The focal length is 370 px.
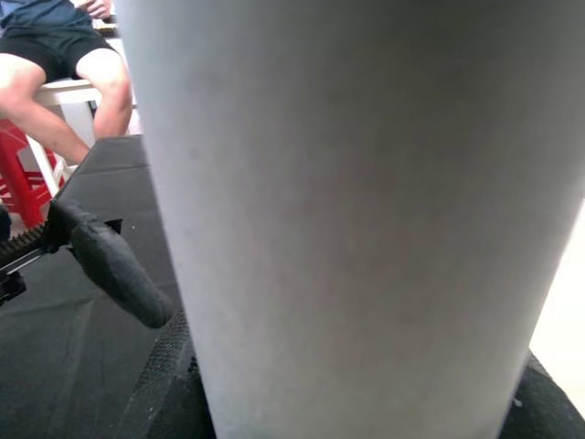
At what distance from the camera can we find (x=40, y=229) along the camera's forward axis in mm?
186

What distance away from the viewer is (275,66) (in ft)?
0.141

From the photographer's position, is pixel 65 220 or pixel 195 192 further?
pixel 65 220

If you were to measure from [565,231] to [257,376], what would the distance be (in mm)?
52

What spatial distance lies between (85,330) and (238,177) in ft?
1.023

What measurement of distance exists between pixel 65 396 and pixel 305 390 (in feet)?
0.866

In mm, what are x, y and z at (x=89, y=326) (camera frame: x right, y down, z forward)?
(-166, 91, 301)

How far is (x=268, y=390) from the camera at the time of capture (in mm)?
62

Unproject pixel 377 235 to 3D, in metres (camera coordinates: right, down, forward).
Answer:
(0.011, 0.003, 0.048)

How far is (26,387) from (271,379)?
28.3cm

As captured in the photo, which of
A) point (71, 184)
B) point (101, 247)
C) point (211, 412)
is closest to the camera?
point (211, 412)

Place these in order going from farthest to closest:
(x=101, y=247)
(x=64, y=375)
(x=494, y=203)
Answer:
(x=64, y=375)
(x=101, y=247)
(x=494, y=203)

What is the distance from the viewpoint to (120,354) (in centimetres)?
27.6

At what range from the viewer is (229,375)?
2.48 inches

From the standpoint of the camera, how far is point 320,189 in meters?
0.047

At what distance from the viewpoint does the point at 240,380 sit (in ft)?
0.205

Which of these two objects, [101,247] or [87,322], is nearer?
[101,247]

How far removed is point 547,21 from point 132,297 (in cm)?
16.7

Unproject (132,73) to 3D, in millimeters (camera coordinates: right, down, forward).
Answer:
(-23, -21, 54)

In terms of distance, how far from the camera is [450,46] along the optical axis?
4.1cm

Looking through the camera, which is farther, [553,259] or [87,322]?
[87,322]

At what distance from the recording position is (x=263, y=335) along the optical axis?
5.7cm

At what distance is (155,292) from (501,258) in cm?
15.3
